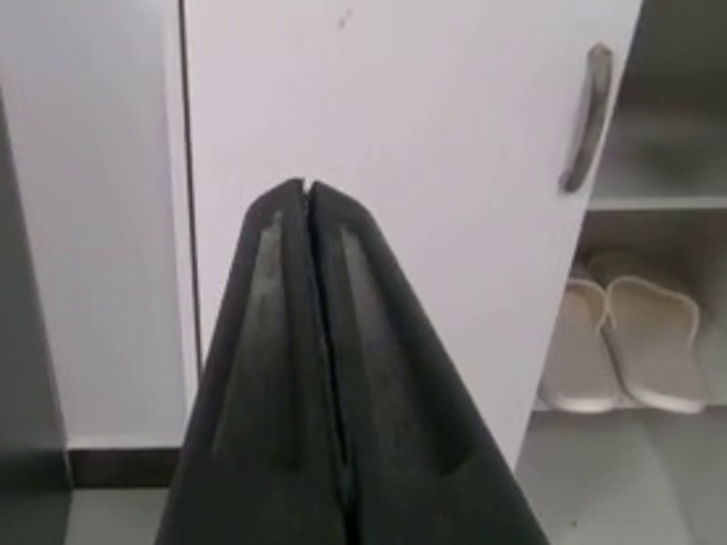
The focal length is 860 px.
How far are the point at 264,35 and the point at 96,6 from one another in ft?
1.006

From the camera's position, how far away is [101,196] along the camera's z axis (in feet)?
2.590

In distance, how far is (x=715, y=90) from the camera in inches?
30.66

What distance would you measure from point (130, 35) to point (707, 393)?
0.555m

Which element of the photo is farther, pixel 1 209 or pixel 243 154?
pixel 1 209

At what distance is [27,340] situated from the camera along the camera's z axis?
79.9cm

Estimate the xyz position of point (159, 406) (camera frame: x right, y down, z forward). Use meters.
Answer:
(-0.232, 0.151, 0.976)

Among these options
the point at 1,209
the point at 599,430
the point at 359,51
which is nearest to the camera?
the point at 359,51

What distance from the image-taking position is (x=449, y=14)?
0.451 metres

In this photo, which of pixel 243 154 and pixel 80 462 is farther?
pixel 80 462

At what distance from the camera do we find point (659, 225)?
90.5cm

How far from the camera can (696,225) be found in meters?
0.880

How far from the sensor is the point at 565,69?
48.3 cm

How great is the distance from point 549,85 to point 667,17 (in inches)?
13.17

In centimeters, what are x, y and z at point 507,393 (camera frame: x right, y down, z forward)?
(9.5, 8.4, 64.0)

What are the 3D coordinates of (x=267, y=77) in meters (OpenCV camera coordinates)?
(-0.052, -0.101, 0.455)

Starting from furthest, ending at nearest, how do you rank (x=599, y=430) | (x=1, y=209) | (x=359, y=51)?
1. (x=599, y=430)
2. (x=1, y=209)
3. (x=359, y=51)

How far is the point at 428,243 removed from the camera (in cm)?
54.3

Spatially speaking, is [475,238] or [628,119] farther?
[628,119]

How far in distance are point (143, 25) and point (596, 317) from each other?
464 mm

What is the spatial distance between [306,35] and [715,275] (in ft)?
1.780

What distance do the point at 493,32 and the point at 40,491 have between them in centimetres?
65.1

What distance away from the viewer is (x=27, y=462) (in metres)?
0.805
